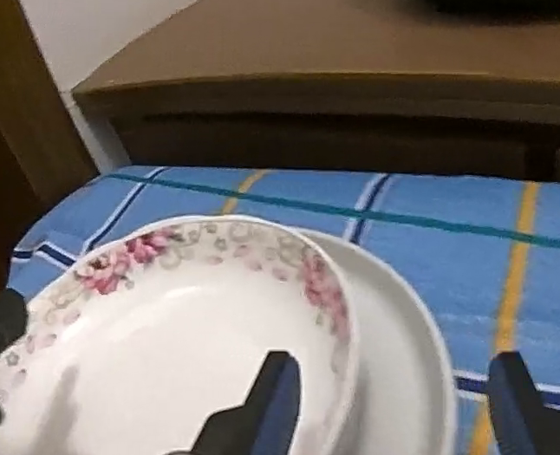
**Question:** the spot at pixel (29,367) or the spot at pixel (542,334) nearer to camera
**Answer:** The spot at pixel (542,334)

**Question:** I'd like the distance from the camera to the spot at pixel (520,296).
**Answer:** 7.8 in

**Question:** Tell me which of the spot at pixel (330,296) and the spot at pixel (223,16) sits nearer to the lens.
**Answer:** The spot at pixel (330,296)

